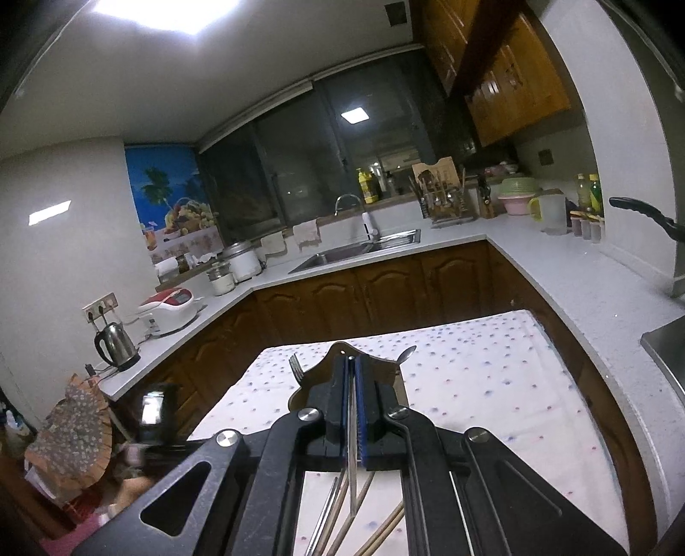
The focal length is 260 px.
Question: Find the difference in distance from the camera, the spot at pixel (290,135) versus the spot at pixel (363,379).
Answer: That's about 5.9 feet.

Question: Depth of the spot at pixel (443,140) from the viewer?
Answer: Approximately 5.2 feet.

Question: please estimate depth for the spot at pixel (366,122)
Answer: I'd estimate 5.6 feet.

